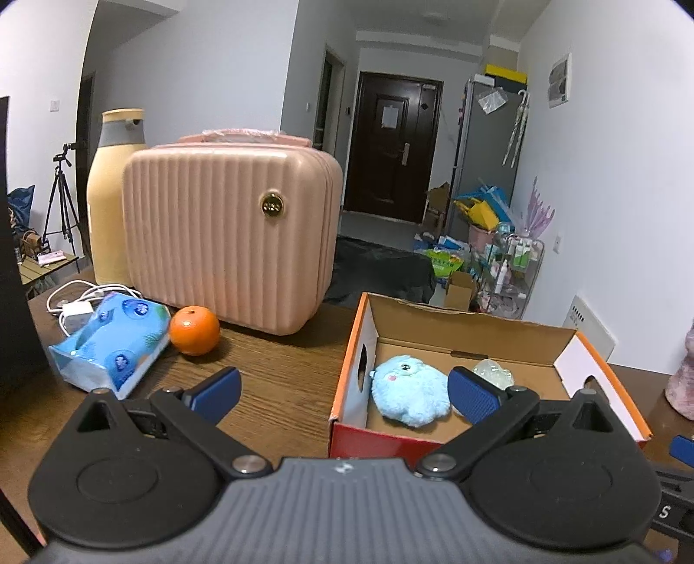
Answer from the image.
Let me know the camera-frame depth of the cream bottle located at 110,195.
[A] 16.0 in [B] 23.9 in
A
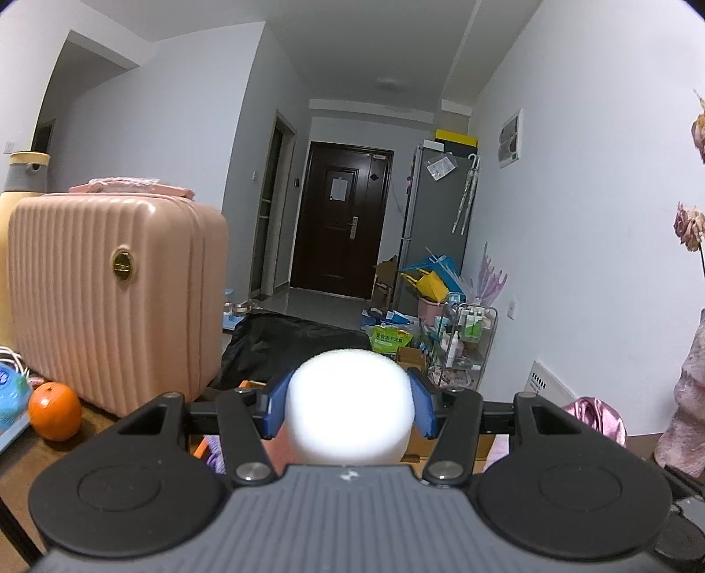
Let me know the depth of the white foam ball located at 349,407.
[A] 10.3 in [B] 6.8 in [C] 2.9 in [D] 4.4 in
D
